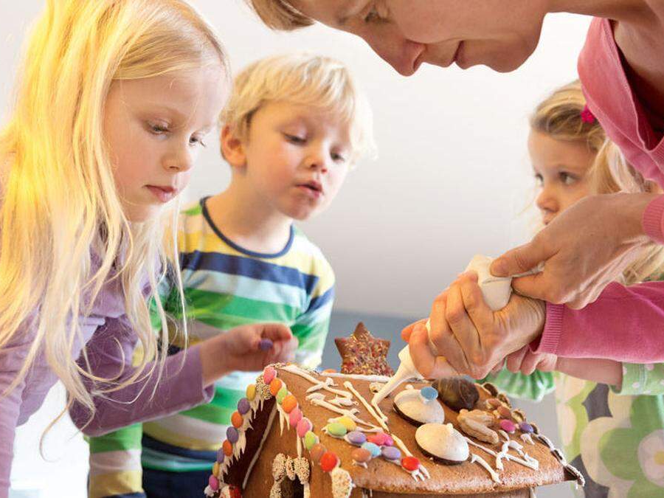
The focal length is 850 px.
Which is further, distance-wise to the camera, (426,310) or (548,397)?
(426,310)

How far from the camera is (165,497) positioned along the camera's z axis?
1336mm

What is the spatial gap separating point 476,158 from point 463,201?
0.17 meters

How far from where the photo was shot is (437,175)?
2.34 meters

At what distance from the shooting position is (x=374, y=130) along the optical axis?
2.24m

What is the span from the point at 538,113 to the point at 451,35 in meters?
0.65

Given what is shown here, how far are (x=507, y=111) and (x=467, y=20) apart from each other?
57.3 inches

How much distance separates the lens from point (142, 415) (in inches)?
44.2

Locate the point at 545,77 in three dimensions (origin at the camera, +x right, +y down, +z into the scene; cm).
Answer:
(52, -42, 206)

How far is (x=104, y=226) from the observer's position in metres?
1.00

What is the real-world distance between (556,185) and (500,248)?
1300mm

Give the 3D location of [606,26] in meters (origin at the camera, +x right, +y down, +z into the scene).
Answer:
(0.28, -0.23, 0.86)

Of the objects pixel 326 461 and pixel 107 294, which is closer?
pixel 326 461

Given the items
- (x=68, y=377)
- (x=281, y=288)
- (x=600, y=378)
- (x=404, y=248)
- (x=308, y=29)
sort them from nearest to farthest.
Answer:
1. (x=68, y=377)
2. (x=600, y=378)
3. (x=281, y=288)
4. (x=308, y=29)
5. (x=404, y=248)

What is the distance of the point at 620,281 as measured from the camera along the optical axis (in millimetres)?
1249

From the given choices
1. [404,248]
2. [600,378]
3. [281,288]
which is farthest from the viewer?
[404,248]

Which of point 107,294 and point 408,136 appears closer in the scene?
point 107,294

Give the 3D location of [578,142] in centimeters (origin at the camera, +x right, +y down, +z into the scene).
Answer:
(39, -17, 132)

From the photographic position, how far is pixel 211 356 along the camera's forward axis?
1.15 meters

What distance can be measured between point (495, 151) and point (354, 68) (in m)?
0.45

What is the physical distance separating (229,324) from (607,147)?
649 millimetres

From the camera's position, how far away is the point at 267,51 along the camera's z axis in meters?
2.16

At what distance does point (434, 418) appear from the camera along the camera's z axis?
858 mm
